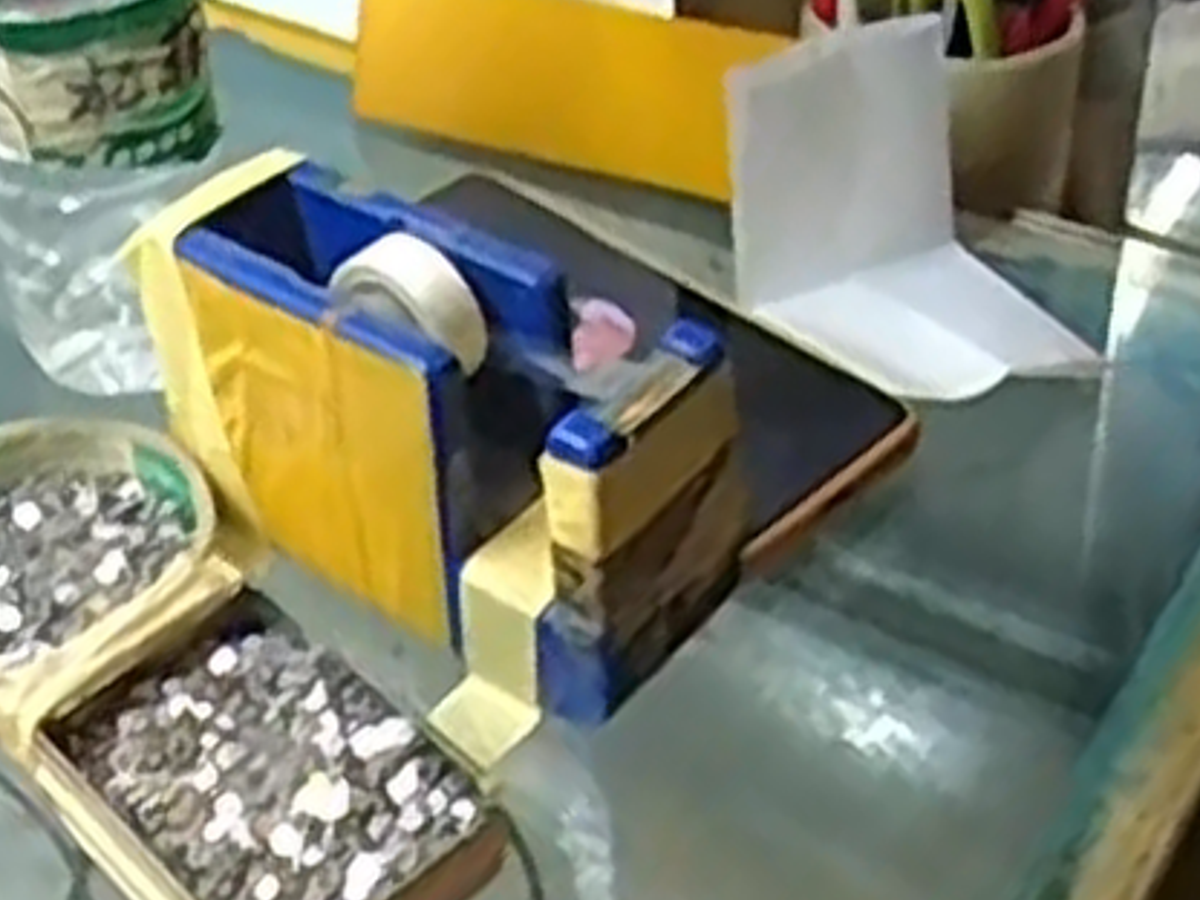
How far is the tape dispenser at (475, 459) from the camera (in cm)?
41.0
